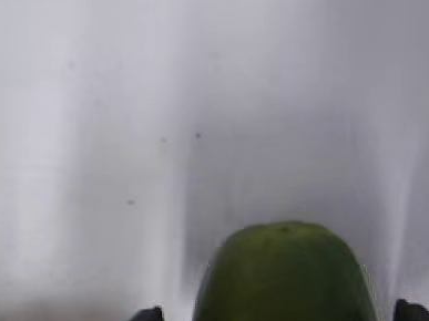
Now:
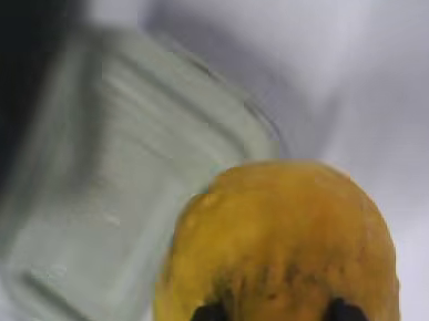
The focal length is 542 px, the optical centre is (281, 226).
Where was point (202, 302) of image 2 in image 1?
moved
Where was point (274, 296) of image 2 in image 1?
moved
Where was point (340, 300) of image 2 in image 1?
moved
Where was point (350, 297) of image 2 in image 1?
moved
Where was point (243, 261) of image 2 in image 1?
moved
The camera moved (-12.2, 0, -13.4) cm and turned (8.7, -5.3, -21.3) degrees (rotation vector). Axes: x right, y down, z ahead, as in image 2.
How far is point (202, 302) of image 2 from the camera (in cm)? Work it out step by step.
In image 1: it moved, so can't triangulate
Estimated depth: about 12.0 cm
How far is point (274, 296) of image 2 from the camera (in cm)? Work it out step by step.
In image 1: it moved, so can't triangulate
Estimated depth: about 10.7 cm
